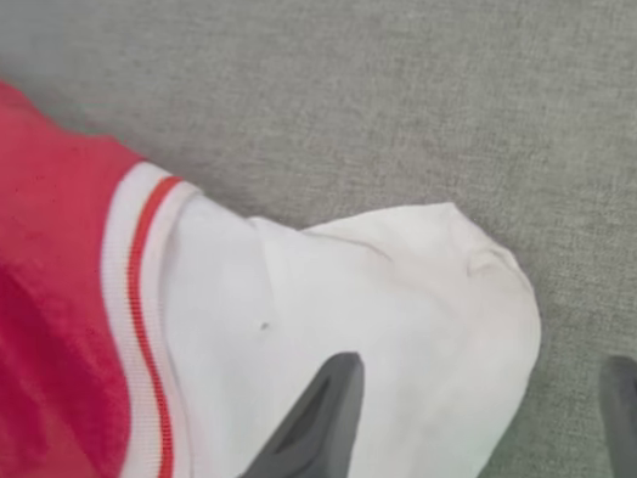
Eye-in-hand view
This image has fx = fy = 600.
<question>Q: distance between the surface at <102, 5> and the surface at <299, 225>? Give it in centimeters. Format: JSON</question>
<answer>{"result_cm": 12.6}</answer>
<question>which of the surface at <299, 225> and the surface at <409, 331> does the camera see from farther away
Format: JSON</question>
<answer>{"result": "surface at <299, 225>"}</answer>
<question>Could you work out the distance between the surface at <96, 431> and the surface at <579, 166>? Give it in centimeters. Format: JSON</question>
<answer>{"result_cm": 13.5}</answer>
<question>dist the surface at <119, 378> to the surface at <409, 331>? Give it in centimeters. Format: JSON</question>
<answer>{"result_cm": 7.1}</answer>
